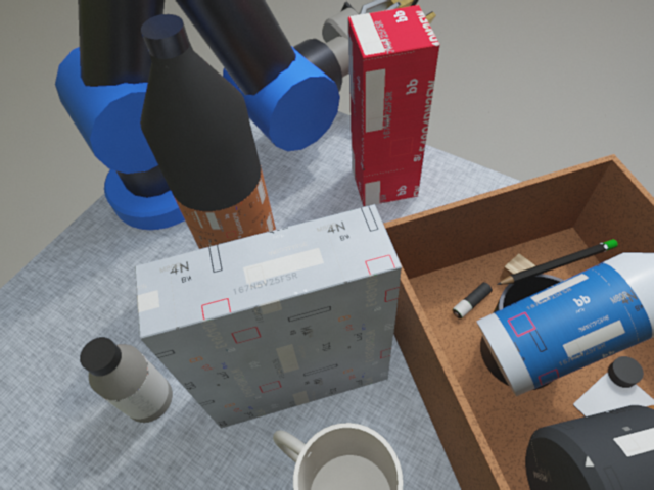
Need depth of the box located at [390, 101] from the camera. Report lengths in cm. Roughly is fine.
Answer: about 51 cm
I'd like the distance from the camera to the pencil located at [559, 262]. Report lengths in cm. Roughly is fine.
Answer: about 48 cm
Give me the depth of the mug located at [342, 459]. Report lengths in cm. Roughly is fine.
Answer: about 48 cm
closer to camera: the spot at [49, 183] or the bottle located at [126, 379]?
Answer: the bottle located at [126, 379]
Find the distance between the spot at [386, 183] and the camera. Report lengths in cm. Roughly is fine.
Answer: about 62 cm
